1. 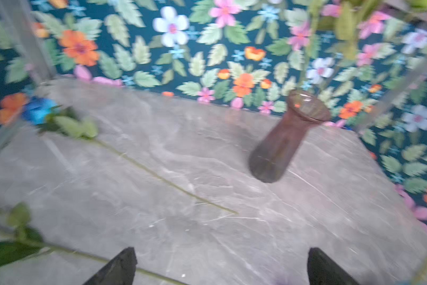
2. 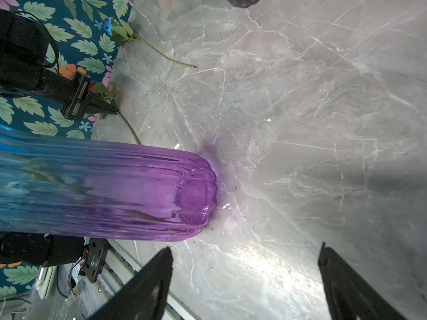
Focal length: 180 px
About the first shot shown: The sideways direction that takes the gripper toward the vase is right.
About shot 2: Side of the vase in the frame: left.
